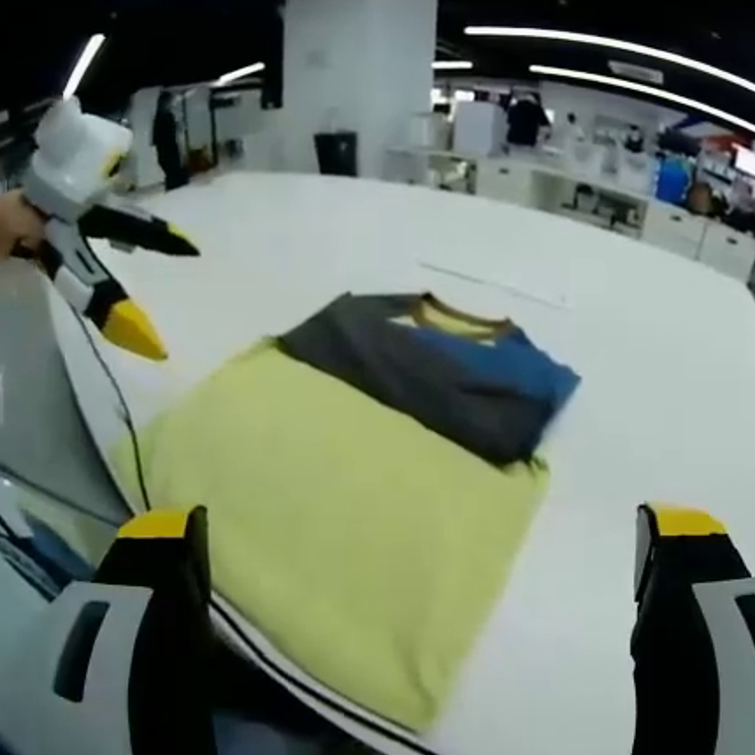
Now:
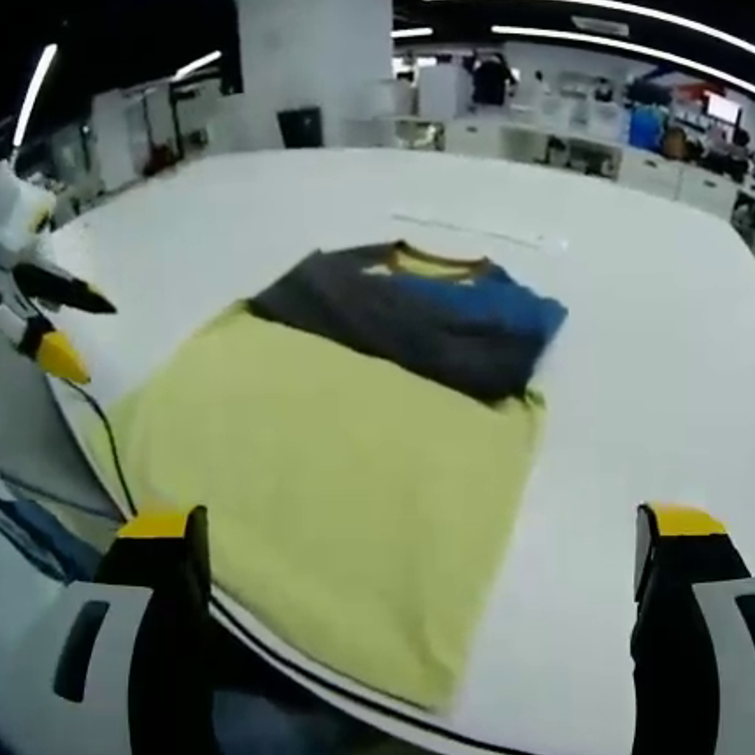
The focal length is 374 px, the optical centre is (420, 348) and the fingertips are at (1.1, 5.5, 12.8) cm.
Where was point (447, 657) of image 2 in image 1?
[435, 686]
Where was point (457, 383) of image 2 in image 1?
[470, 443]
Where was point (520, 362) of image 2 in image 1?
[530, 428]
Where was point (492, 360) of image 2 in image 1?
[505, 424]
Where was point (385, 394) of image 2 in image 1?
[401, 447]
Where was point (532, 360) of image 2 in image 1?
[542, 427]
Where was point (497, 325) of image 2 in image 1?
[513, 389]
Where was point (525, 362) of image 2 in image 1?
[535, 428]
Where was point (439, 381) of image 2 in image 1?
[453, 440]
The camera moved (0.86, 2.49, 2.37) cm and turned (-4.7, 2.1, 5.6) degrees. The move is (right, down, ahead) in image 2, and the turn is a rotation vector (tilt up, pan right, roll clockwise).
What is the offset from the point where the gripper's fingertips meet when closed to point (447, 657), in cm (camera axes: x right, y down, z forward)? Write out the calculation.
Match in image 1: (435, 686)
Lens distortion: too large to triangulate
Estimated depth ≈ 14.7 cm
Right of the camera ≈ 1.4 cm
Down from the camera ≈ 16.4 cm
From the fingertips = (right, down, depth) − fingertips = (1.4, 16.4, 14.7) − (1.1, 5.5, 12.8) = (0.3, 10.9, 1.9) cm
Would closing now pinch that exact spot? no
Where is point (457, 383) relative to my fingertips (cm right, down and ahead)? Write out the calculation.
Match in image 1: (470, 443)
Lens distortion: too large to triangulate
Estimated depth ≈ 30.7 cm
Right of the camera = (x − centre x) × depth ÷ focal length = (457 − 420) × 30.7 ÷ 374 = 3.0 cm
Down from the camera = (y − centre y) × depth ÷ focal length = (383 − 348) × 30.7 ÷ 374 = 2.9 cm
From the fingertips = (right, down, depth) − fingertips = (3.0, 2.9, 30.7) − (1.1, 5.5, 12.8) = (1.9, -2.6, 17.9) cm
Would closing now pinch that exact spot? no
